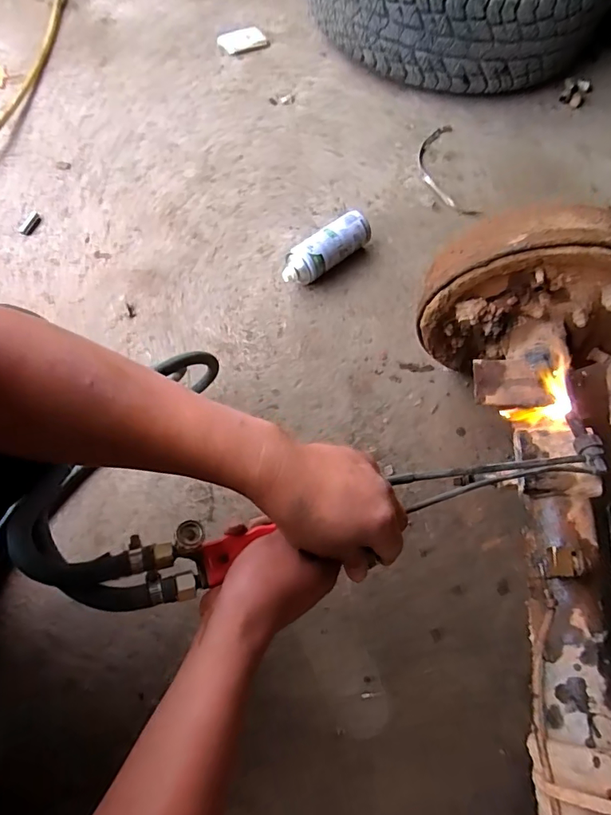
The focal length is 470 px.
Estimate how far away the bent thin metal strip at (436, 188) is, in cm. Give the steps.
Opposite edges: (442, 126), (473, 217)
True span: about 20.5 cm
Span in the image = sqrt((473 - 442)^2 + (217 - 126)^2) = 96 px
Distance = focal length * true span / span in the image = 470 * 20.5 / 96 = 100.4 cm
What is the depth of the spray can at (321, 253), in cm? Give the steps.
Opposite edges: (283, 280), (367, 220)
True span: about 18.7 cm
Span in the image = sqrt((367 - 283)^2 + (280 - 220)^2) = 103 px
Distance = focal length * true span / span in the image = 470 * 18.7 / 103 = 85.3 cm
